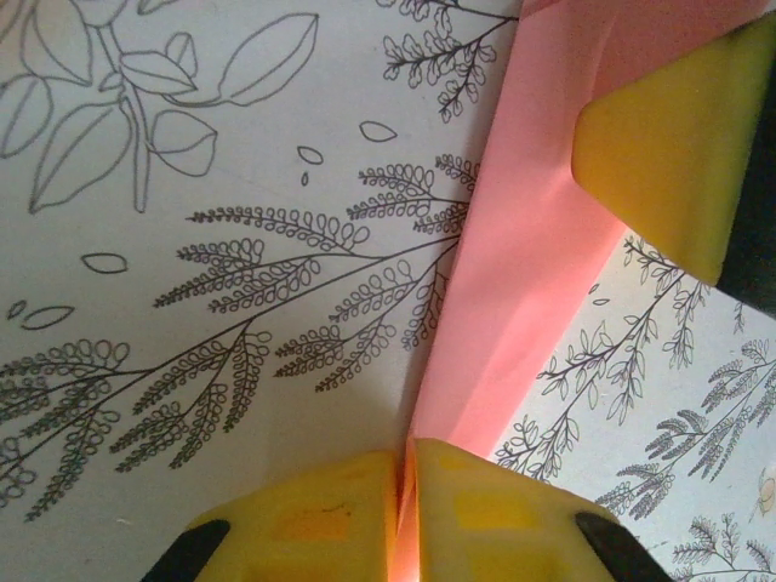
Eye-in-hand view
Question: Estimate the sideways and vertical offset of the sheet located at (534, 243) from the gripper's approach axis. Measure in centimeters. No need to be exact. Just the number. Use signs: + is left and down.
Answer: (-3, -4)

